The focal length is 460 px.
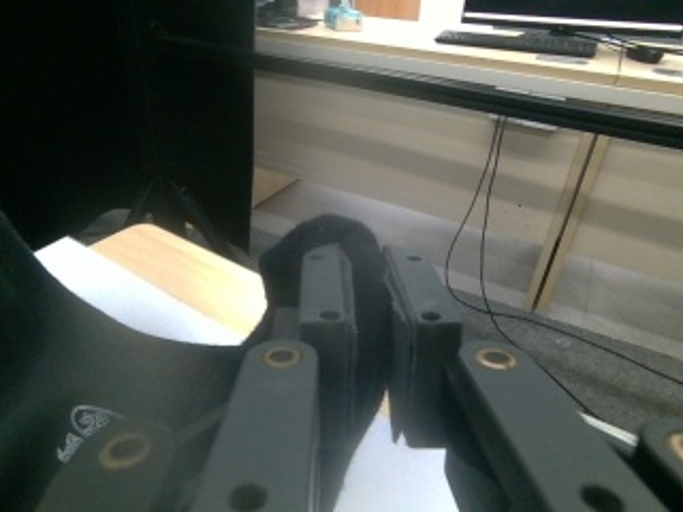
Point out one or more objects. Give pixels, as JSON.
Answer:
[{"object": "strap", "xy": [325, 240]}]

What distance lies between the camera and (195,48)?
1029 mm

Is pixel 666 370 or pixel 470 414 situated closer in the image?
pixel 470 414

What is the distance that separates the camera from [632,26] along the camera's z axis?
4.157ft

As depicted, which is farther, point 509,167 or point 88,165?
point 509,167

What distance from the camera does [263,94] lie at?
1570 millimetres

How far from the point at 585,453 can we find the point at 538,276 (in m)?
1.504

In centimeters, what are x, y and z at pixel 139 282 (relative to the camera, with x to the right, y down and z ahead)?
(-20.7, 2.7, 46.5)

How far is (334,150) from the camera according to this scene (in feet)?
5.057

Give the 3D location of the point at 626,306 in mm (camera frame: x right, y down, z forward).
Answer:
(941, 166, 1568)

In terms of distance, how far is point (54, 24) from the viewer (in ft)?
2.601

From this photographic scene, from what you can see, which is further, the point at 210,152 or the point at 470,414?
the point at 210,152

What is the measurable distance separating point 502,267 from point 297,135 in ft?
2.881

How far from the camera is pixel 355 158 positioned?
4.995 feet

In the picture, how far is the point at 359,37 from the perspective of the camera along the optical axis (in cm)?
135.7

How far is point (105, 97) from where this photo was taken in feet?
3.025

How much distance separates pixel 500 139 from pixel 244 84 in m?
0.705

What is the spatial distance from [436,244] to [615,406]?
2.684 ft
